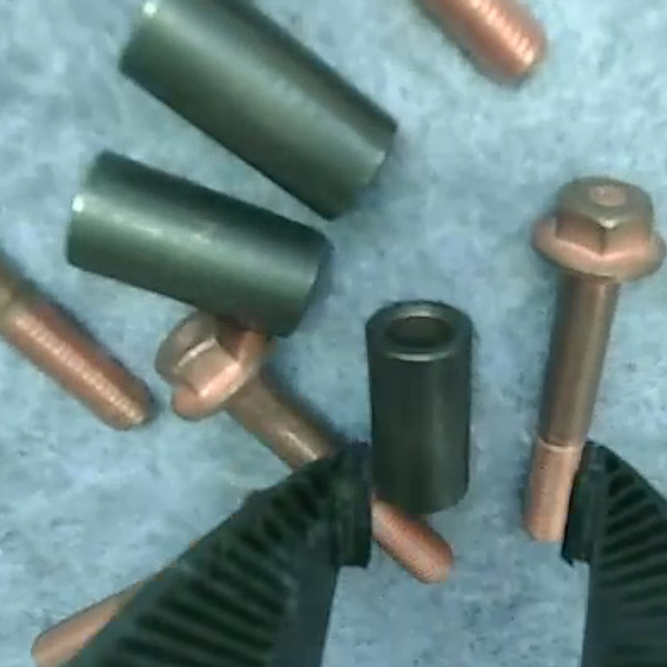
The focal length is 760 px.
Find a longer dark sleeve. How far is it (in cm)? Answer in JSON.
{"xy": [258, 86], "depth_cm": 9.7}
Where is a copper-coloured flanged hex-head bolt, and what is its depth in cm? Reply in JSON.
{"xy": [583, 351], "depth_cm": 12.6}
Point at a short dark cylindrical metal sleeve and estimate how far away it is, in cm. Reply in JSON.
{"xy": [420, 405], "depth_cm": 12.3}
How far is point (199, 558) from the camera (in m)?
0.093
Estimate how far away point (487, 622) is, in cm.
17.4
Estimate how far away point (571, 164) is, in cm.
11.9
